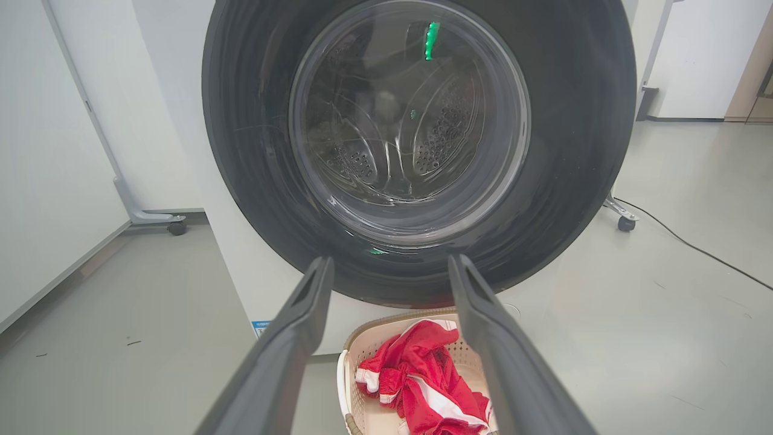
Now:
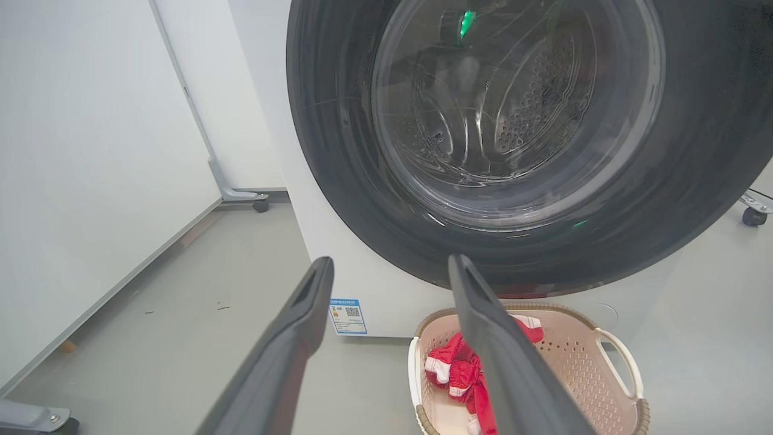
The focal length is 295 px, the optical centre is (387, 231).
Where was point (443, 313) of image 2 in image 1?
[370, 324]
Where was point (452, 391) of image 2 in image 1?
[382, 398]
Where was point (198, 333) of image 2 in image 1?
[103, 373]
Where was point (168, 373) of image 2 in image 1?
[67, 420]
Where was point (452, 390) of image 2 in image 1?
[382, 398]
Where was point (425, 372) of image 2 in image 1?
[355, 383]
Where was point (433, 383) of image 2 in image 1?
[364, 393]
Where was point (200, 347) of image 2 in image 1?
[106, 388]
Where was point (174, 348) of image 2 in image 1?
[74, 393]
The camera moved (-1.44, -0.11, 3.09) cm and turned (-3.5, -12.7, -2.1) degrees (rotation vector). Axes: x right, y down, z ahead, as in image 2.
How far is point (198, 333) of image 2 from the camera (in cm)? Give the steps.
Match in image 1: (103, 373)
Lens distortion: too large to triangulate
Depth ≈ 54.0 cm
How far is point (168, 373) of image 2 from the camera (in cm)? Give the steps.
Match in image 1: (67, 420)
Lens distortion: too large to triangulate
Depth ≈ 47.8 cm
